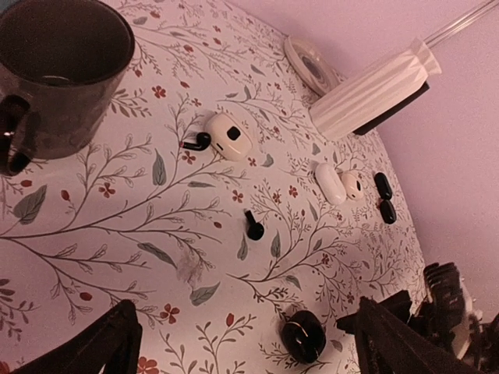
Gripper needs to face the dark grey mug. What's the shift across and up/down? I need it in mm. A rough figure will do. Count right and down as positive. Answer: -133, -112
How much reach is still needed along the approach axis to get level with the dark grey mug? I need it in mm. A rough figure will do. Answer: 112
